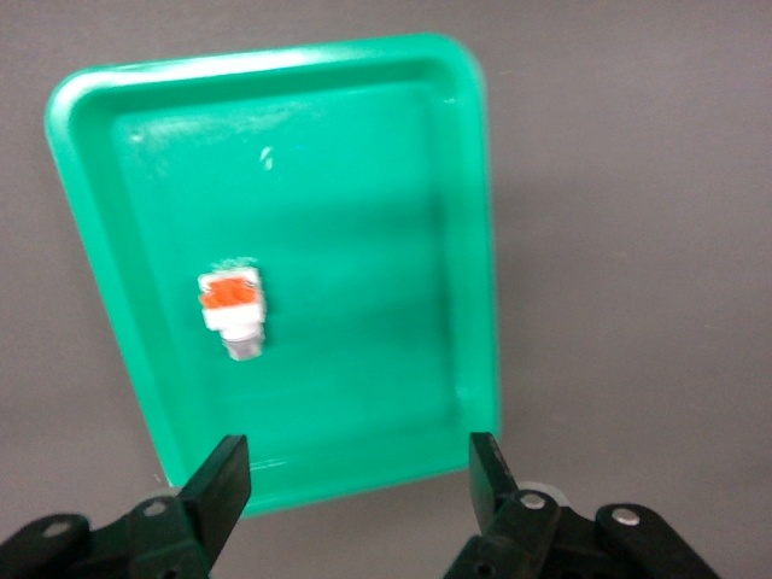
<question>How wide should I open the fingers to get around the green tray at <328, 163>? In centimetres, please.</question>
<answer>26.1 cm</answer>
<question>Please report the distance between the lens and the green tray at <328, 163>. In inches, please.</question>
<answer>12.7 in</answer>
